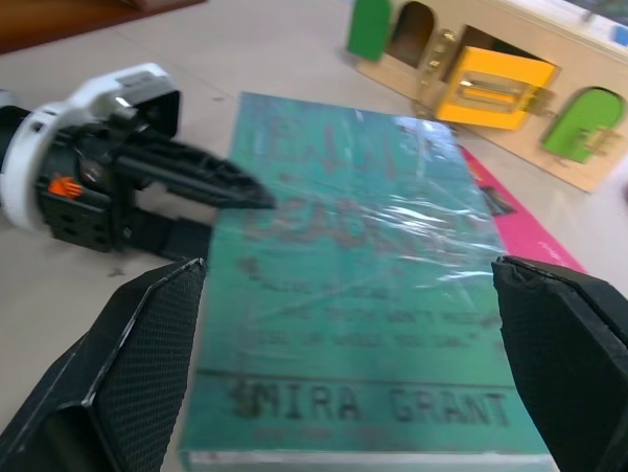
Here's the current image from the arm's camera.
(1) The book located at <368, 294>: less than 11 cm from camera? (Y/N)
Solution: N
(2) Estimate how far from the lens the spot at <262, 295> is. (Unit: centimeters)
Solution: about 17 cm
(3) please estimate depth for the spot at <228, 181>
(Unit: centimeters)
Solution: about 20 cm
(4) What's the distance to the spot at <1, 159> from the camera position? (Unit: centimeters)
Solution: about 18 cm
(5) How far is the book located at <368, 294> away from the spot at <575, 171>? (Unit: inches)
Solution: about 14 in
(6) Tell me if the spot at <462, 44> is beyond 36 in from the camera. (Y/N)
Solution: N
